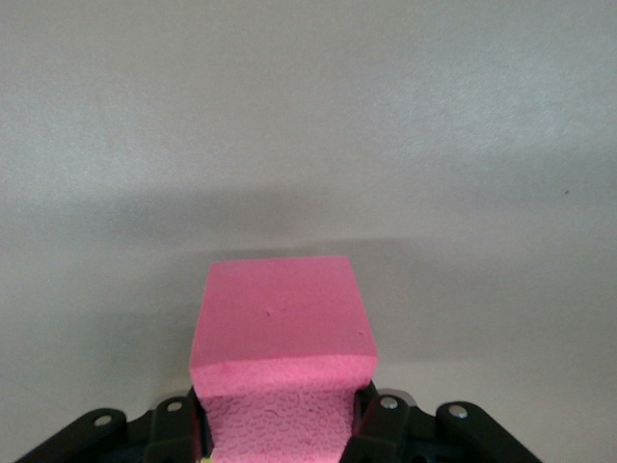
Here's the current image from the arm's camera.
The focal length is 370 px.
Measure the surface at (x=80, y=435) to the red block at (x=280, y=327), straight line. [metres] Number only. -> 0.061
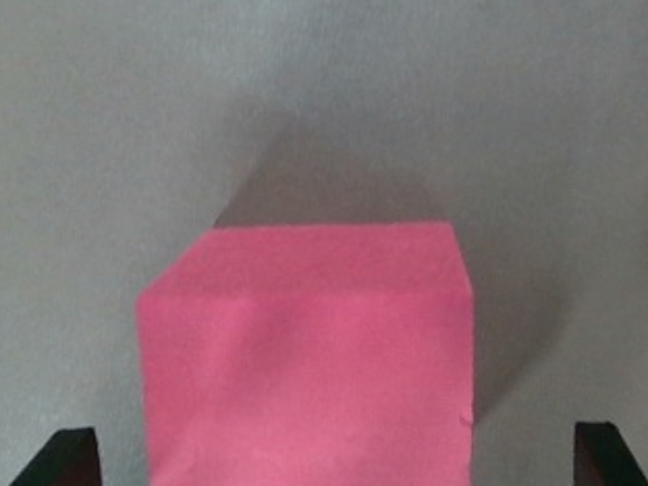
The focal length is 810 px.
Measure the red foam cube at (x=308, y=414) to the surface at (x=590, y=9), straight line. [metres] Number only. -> 0.113
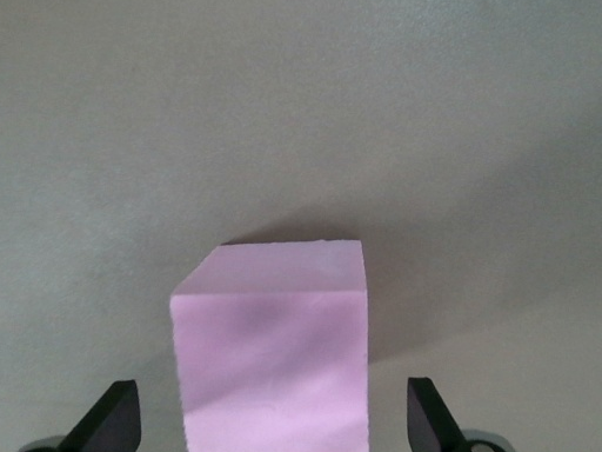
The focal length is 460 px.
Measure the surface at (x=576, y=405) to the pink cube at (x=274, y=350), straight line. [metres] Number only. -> 0.152
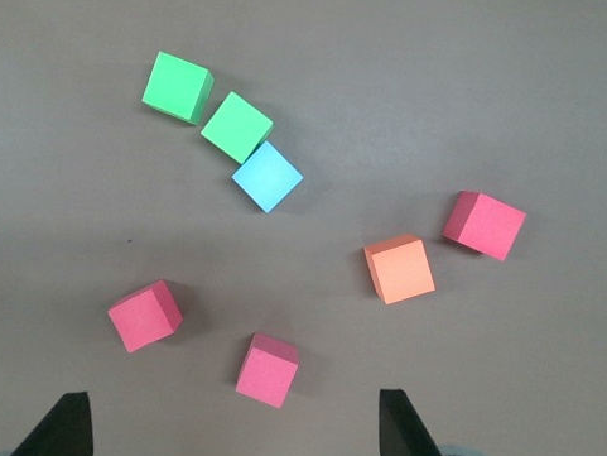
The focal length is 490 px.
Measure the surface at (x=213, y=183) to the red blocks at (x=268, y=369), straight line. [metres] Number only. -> 0.238
